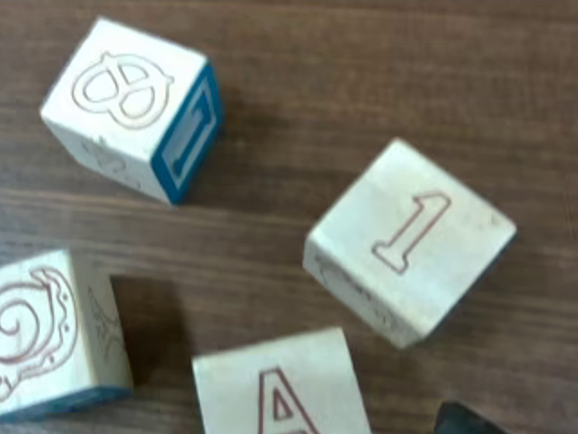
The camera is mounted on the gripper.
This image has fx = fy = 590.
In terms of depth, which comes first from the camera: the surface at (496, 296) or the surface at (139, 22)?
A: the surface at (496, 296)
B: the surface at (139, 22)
A
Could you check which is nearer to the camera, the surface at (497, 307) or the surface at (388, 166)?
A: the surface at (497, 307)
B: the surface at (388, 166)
B
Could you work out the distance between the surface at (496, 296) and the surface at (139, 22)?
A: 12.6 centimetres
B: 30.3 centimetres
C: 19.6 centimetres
A
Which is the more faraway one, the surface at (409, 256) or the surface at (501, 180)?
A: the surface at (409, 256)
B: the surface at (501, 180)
B
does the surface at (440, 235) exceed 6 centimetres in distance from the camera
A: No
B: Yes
B
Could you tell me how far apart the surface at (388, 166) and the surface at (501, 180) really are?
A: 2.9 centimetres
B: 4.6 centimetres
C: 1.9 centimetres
B
